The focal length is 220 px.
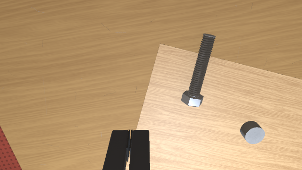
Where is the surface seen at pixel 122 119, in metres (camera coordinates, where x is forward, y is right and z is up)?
(0.400, -0.051, -0.062)

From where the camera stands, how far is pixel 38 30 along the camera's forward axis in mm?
335

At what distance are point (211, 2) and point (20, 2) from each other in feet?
0.90

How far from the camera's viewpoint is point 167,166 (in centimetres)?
44.4

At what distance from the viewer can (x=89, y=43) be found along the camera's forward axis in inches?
13.65

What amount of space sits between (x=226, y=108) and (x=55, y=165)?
1.103 ft

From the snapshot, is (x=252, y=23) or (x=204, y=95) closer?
(x=252, y=23)

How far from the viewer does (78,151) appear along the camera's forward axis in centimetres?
42.1

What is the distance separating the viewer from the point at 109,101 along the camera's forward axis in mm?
385

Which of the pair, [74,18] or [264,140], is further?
[264,140]

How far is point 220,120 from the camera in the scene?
0.41 meters

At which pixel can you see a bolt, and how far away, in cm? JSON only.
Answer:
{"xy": [199, 73], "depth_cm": 34.9}

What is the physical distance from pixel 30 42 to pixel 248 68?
0.35 m

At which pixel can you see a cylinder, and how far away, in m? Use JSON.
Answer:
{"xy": [252, 132], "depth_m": 0.397}

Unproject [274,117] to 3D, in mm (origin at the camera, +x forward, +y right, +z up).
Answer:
(414, 228, -59)

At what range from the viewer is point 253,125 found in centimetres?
40.0

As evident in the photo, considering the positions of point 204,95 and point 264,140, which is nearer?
point 204,95

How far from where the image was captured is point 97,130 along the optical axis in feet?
1.33

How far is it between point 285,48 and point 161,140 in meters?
0.26
